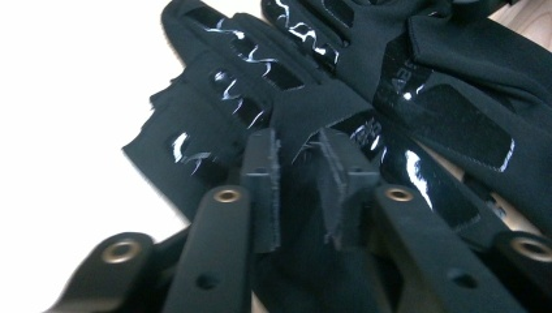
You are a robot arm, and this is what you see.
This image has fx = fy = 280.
(1) By how much does the camera's distance to the spot at [438, 13] exceed its distance to the spot at [163, 211] in cm?
Solution: 4.3 cm.
(2) Camera-to-spot at [121, 145] range in cm?
Solution: 12.7 cm.
(3) What's the depth to the spot at [447, 118] in cm?
Solution: 13.0 cm.
(4) Give the depth of the spot at [399, 217] relative to the camera. (Unit: cm)
Solution: 6.6 cm.
(5) What is the true 3D distance from the spot at [438, 13] to the spot at [163, 211] in cm?
Solution: 17.2 cm.
